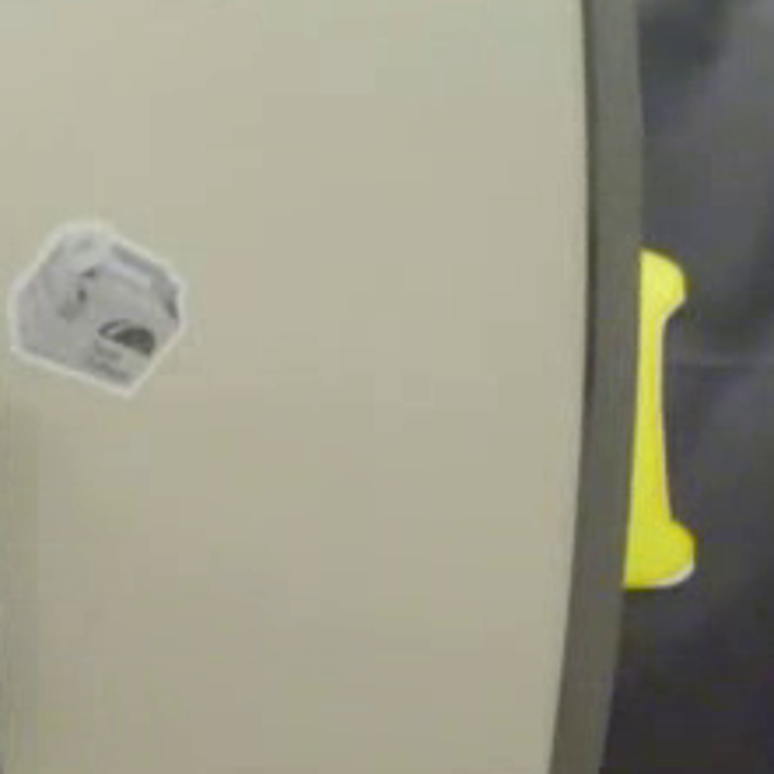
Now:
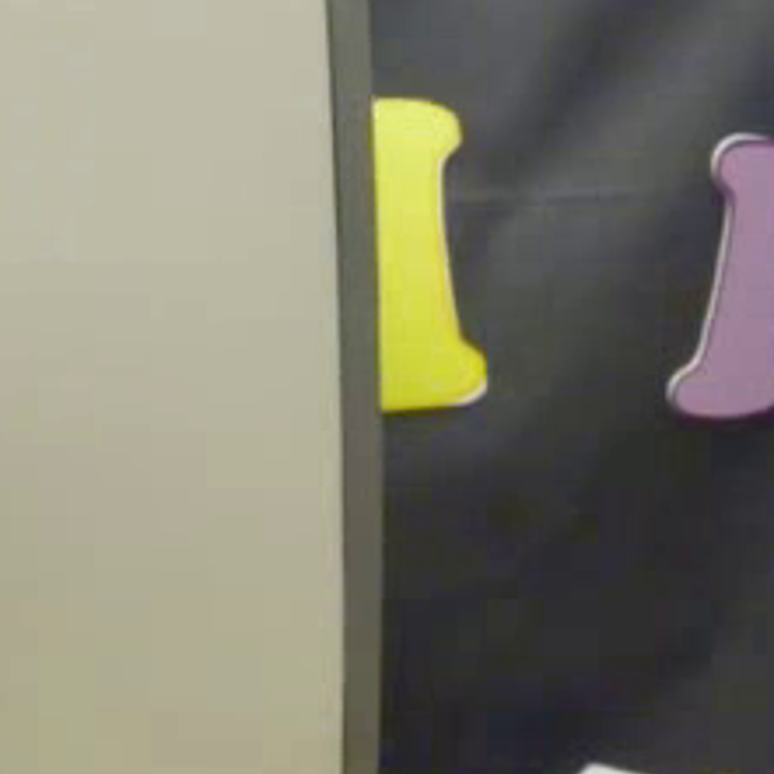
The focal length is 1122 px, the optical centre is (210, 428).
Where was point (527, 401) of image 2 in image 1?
[733, 585]
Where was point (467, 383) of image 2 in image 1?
[673, 564]
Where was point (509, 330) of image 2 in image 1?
[721, 509]
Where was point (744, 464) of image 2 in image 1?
out of view
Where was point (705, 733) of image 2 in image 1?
out of view
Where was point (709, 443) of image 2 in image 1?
out of view
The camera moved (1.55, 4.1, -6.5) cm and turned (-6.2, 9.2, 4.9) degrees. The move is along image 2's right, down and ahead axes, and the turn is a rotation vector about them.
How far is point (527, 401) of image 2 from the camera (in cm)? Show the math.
In image 1: (733, 585)
Lens distortion: too large to triangulate
Estimated depth ~ 101.8 cm
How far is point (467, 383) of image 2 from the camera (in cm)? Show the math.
In image 1: (673, 564)
Lens distortion: too large to triangulate
Estimated depth ~ 101.8 cm
